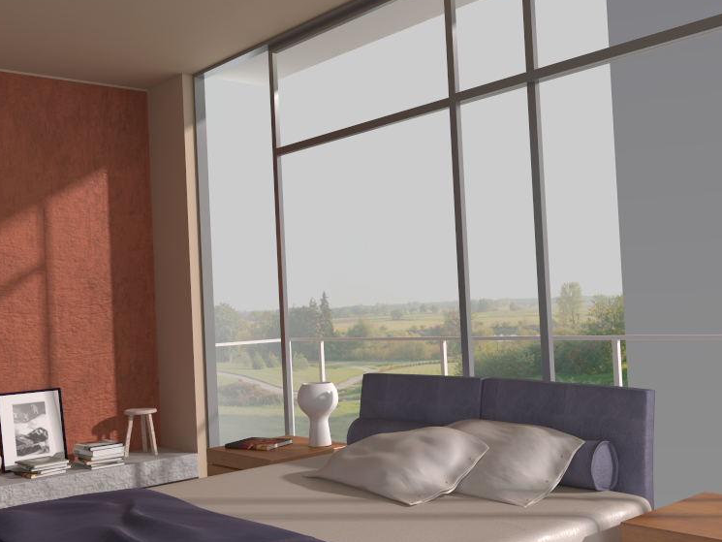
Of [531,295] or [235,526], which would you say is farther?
[531,295]

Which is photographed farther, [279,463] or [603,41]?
[603,41]

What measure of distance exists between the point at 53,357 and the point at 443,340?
115 inches

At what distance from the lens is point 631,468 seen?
3.27m

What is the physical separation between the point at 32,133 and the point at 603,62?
433 centimetres

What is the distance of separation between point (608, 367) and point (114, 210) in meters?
19.1

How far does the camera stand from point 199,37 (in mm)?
5775

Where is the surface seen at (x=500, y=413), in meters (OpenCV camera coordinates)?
(0.62, 0.63, 3.79)

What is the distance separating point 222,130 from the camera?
23.6 metres

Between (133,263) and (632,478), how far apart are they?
4.68 meters

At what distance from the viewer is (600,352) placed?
2352cm

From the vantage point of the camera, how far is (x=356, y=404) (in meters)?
23.4

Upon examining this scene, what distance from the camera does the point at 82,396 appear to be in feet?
21.4

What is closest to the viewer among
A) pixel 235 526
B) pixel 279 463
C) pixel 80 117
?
pixel 235 526

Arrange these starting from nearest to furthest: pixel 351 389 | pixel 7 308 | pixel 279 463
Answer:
1. pixel 279 463
2. pixel 7 308
3. pixel 351 389

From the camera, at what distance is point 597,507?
297 cm

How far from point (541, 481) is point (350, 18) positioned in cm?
324

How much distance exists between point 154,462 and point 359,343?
17254mm

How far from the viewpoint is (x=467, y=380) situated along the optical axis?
13.0 ft

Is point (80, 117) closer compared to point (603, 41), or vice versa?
point (80, 117)

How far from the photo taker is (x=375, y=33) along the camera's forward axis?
231 inches

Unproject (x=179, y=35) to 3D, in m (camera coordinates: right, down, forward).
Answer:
(-1.20, -1.55, 5.72)

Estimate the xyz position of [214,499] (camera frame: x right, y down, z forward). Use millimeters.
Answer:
(-583, 913, 3431)
